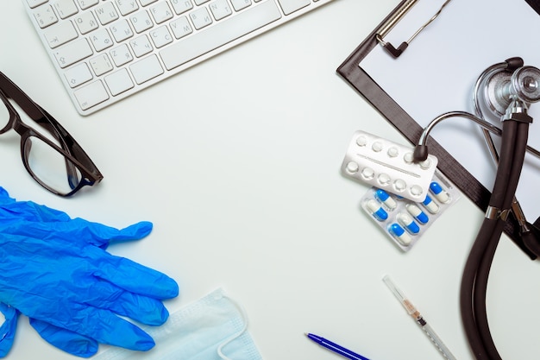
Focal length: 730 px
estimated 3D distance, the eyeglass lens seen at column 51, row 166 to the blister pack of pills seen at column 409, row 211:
0.31 metres.
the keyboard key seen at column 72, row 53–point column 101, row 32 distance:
0.03 metres.
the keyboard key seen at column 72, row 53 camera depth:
0.61 metres.
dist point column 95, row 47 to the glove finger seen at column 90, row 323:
0.23 metres.
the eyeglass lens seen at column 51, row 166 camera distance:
0.63 metres.
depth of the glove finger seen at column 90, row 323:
0.62 metres.
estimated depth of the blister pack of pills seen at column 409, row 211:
0.62 metres.
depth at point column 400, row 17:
0.61 metres.
